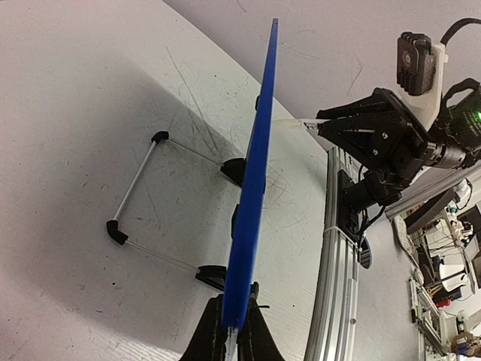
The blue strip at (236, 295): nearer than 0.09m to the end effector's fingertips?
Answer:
yep
